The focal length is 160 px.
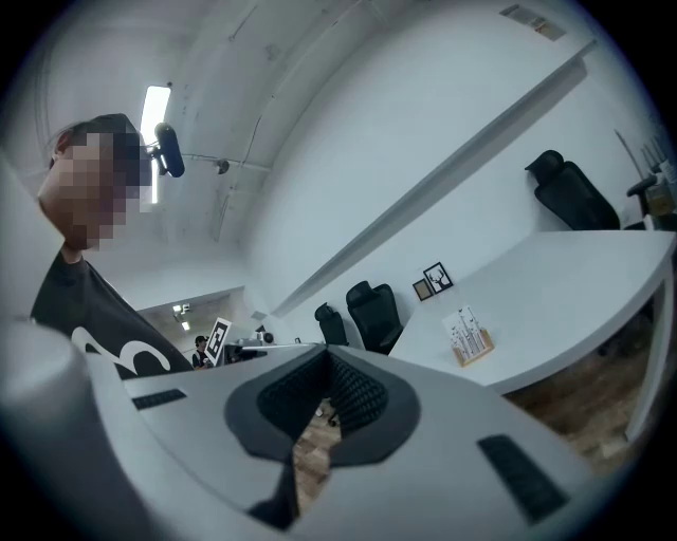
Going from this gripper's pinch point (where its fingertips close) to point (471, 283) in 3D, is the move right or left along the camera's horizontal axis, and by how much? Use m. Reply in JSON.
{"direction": "right", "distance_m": 0.793}

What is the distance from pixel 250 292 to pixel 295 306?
923mm

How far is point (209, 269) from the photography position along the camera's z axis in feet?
7.20

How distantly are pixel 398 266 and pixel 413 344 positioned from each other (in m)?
0.76

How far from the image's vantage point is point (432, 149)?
80.5 centimetres

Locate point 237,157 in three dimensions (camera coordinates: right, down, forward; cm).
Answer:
(-122.5, -139.5, 156.7)

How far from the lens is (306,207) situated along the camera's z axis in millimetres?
1577

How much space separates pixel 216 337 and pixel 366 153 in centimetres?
141.9

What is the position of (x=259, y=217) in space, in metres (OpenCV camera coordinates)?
(-1.134, -0.786, 2.189)

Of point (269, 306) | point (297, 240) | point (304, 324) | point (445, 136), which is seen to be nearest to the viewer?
point (445, 136)

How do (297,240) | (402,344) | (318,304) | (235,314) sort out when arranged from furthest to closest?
1. (235,314)
2. (318,304)
3. (297,240)
4. (402,344)

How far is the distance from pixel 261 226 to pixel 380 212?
5.836 ft

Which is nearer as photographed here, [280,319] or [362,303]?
[362,303]

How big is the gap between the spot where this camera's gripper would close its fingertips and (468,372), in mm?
402

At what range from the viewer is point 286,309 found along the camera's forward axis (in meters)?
2.36

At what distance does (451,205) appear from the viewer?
0.93 metres

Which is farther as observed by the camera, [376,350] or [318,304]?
[318,304]

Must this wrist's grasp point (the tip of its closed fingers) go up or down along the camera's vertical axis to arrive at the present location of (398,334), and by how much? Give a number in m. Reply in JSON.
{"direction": "down", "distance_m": 0.332}

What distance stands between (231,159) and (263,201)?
2.343 ft

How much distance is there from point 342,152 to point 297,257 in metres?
1.16

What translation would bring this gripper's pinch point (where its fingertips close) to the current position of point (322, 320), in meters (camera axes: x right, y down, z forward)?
(-0.152, 0.525, 1.661)

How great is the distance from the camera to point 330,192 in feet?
4.47

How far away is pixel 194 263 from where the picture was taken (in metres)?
2.05

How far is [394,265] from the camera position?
1268 millimetres

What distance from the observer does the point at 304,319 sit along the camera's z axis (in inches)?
84.32

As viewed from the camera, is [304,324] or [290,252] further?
[304,324]

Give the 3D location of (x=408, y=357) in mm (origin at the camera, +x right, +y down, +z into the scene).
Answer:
(269, 326, 521)
